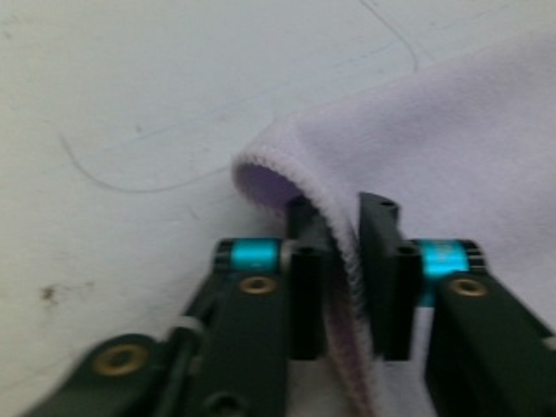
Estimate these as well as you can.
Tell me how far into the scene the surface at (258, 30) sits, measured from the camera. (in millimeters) 166 millimeters.
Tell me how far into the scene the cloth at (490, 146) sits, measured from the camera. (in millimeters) 134 millimeters.
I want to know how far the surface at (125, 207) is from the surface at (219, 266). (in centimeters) 5.3 centimeters.
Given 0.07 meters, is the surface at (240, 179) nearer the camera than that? No.
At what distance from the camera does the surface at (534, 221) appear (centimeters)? 11.1 centimeters.
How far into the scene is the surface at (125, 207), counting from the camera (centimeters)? 11.7 centimeters.
